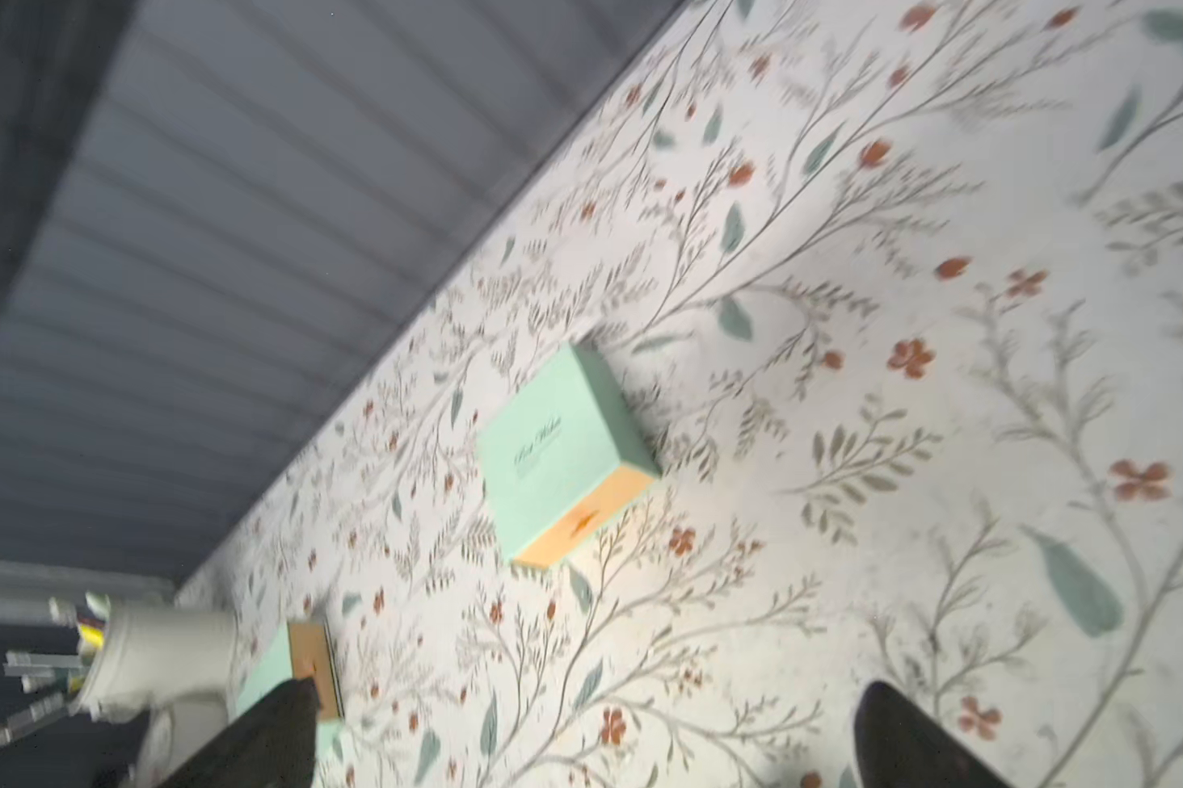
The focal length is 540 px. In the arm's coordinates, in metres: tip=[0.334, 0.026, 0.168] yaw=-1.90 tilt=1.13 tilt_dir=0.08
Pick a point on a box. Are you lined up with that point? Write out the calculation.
Box: pixel (567, 464)
Where the gripper would land, going straight down: (870, 726)
Offset right in the image ≈ -0.116 m
Offset up in the image ≈ 0.115 m
Image right, in the arm's axes = (cos(yaw), sin(yaw)) = (cos(-1.90), sin(-1.90)) = (-0.323, -0.946)
Image up, in the arm's axes = (-sin(yaw), cos(yaw)) = (0.946, -0.323)
Move = offset right * image right + offset up * image up = -0.116 * (-0.323, -0.946) + 0.115 * (0.946, -0.323) = (0.146, 0.073) m
Goal = tip + move = (0.334, 0.026) + (0.146, 0.073) = (0.480, 0.099) m
Distance to move = sqrt(0.146^2 + 0.073^2) = 0.163 m
Lined up (within 0.02 m)? 0.163 >= 0.02, so no
